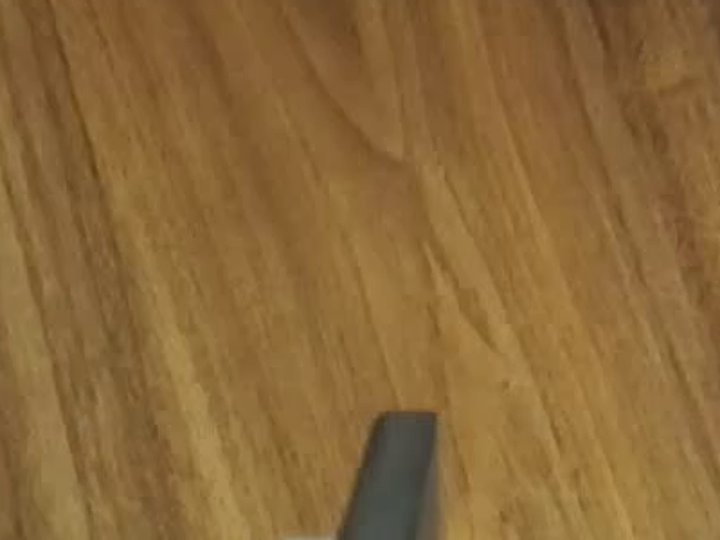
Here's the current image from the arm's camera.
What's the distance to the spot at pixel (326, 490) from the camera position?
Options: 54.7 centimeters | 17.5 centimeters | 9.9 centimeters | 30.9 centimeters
30.9 centimeters
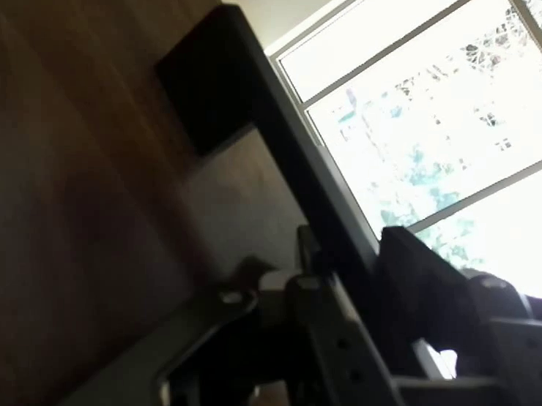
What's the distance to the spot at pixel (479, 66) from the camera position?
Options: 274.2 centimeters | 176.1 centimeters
274.2 centimeters
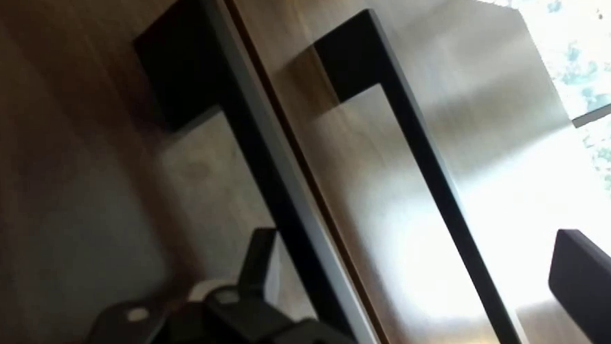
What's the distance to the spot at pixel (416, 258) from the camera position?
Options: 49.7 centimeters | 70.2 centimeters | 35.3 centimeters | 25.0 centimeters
25.0 centimeters
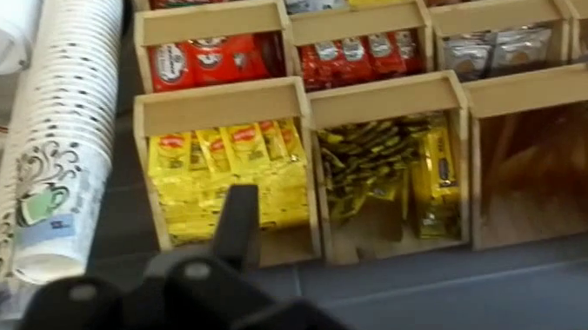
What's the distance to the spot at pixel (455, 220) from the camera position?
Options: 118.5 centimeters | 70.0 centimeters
70.0 centimeters
